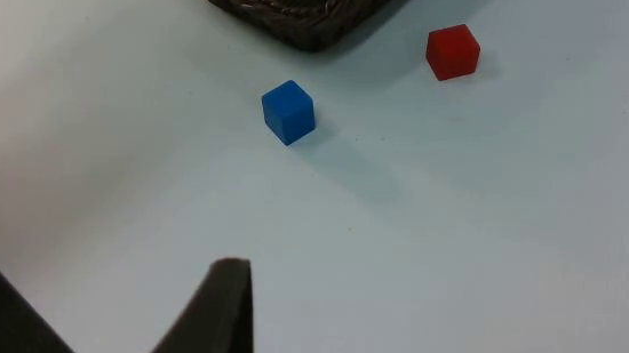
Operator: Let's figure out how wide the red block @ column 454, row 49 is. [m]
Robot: That'd be about 0.040 m.
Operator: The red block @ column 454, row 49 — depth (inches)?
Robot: 20.4 in from the camera.
